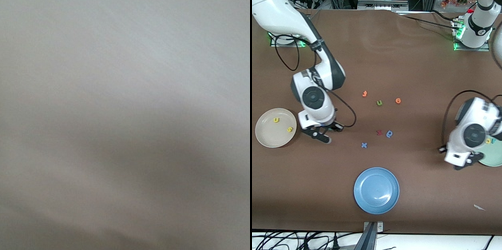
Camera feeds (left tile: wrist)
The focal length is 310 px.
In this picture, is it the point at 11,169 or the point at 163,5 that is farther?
the point at 11,169

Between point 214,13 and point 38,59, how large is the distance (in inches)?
4.40

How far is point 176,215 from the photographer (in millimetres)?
201

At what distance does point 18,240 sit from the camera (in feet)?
0.713

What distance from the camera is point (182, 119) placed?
195 mm

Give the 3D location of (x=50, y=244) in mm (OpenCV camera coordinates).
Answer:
(-53, 86, 214)

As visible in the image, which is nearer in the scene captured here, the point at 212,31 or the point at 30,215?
the point at 212,31

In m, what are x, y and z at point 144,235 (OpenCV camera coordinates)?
(0.013, 0.076, 0.205)

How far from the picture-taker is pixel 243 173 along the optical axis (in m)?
0.193

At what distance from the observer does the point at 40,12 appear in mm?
201

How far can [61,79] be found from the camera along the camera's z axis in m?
0.203

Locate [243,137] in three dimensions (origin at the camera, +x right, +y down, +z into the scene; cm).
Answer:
(7.4, 0.8, 19.1)

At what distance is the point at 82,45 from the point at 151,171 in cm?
9.1

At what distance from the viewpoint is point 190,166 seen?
0.645ft

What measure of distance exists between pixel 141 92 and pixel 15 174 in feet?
0.338

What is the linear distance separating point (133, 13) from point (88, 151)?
9.1 centimetres

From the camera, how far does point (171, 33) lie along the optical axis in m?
0.192

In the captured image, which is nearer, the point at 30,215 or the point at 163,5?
the point at 163,5

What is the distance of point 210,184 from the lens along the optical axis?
196 millimetres

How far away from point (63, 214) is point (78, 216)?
0.43 inches
